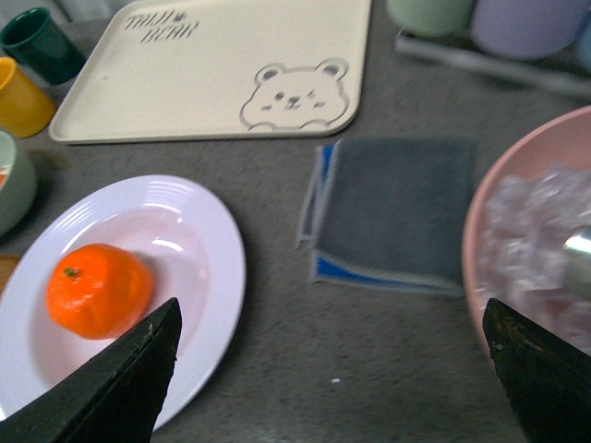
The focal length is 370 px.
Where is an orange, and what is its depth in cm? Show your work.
Location: (99, 286)
Edge pixels: (55, 269), (142, 313)
Apparent size = sqrt((142 - 55)**2 + (313 - 269)**2) = 97 px
True size ~ 7.3 cm
Distance = focal length * true size / apparent size = 370 * 7.3 / 97 = 27.8 cm
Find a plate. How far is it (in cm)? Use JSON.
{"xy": [164, 219], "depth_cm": 33.4}
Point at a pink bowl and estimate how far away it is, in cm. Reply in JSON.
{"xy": [563, 140], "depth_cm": 20.6}
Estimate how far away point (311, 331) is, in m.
0.28
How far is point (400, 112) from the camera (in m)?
0.36
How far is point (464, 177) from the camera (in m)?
0.29
